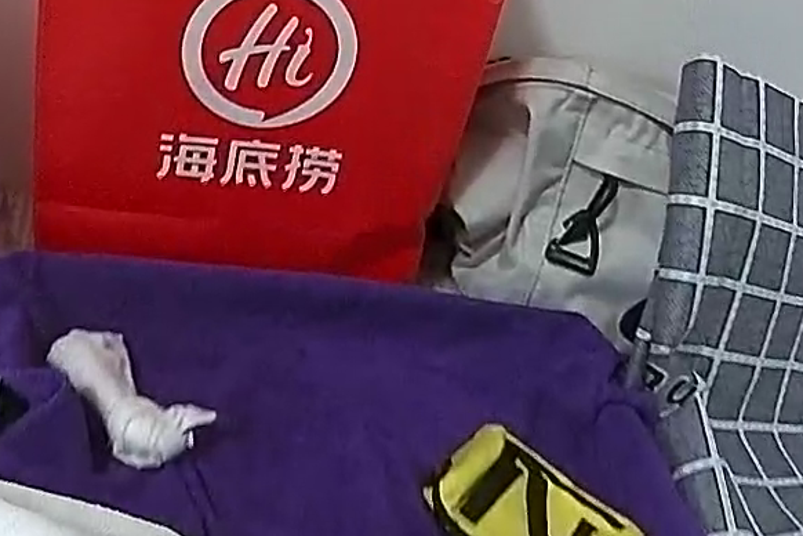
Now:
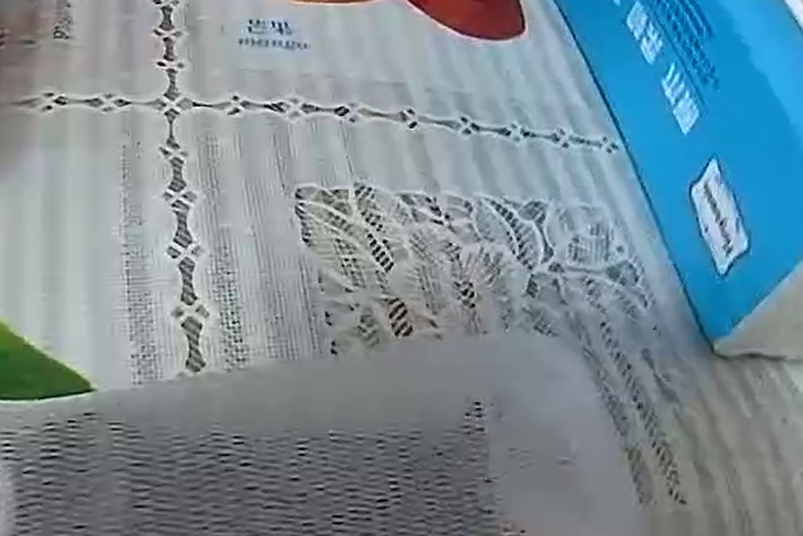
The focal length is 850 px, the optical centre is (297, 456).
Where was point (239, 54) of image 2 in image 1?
out of view
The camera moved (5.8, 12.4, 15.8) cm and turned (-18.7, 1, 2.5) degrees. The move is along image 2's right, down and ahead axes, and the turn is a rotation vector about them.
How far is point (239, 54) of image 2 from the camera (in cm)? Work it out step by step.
In image 1: out of view, so can't triangulate
Estimated depth ~ 18.1 cm
